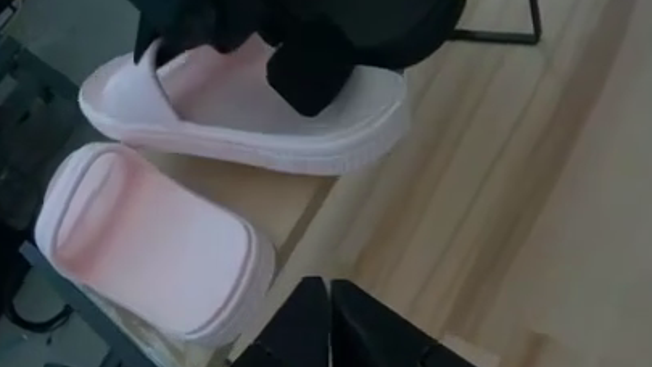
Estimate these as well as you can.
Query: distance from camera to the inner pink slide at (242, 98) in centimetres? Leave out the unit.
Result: 33.5
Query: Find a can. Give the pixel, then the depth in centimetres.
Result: can not visible
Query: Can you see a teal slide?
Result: no
